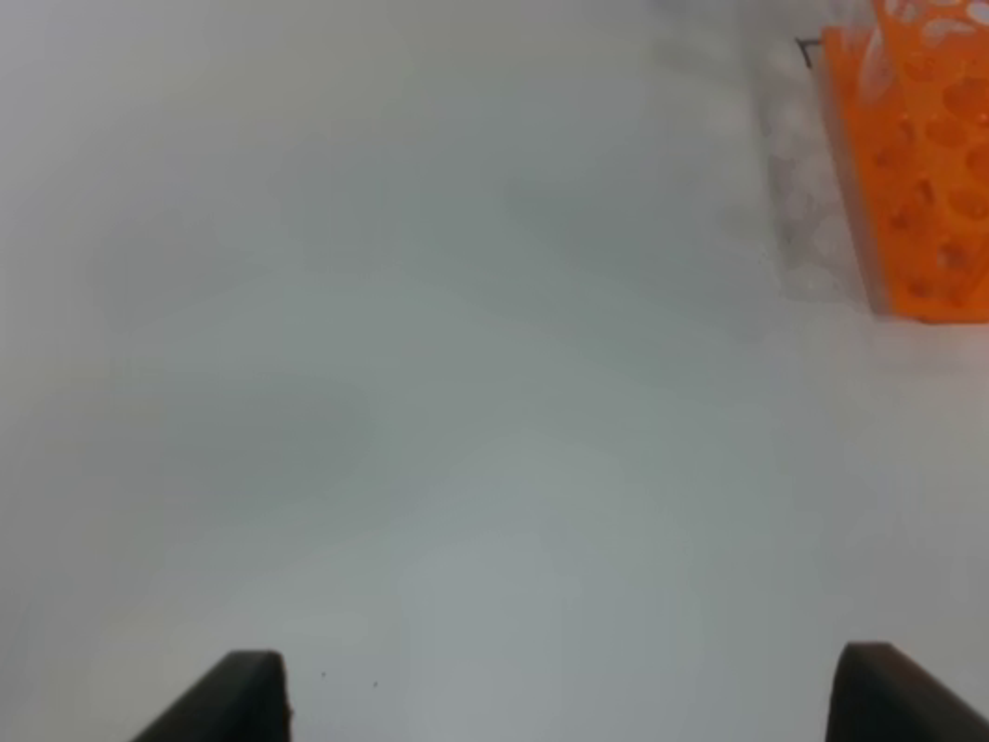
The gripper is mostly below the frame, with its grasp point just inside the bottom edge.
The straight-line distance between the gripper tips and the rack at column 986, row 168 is 365 mm.
